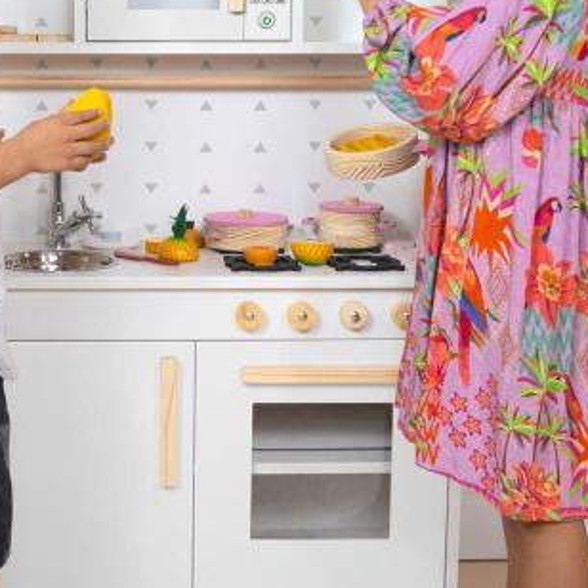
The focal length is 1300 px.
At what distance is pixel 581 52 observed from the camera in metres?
1.61

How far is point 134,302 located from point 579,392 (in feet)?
2.47

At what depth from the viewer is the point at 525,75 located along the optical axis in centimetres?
158

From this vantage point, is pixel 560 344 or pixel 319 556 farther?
pixel 319 556

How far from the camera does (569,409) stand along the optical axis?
1664mm

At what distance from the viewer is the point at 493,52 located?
157cm

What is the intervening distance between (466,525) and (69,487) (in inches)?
34.0

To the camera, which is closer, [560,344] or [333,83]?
[560,344]

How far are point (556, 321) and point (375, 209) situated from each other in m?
0.74

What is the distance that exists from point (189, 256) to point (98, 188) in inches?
12.9

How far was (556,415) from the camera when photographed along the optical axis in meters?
1.66

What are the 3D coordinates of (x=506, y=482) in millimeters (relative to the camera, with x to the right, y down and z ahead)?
(264, 233, 1665)

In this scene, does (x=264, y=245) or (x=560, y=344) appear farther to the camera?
(x=264, y=245)

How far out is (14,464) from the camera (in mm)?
2103

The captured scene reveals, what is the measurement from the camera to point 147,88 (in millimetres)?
2424

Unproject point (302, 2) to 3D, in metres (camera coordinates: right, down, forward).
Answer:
(0.02, -0.51, 2.26)

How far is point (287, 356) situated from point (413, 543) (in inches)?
15.0

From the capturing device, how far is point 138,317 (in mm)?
2096

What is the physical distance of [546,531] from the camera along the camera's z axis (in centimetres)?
171

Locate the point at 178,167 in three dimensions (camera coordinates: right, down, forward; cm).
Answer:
(-22, -24, 246)

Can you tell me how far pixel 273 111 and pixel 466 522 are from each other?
88 cm
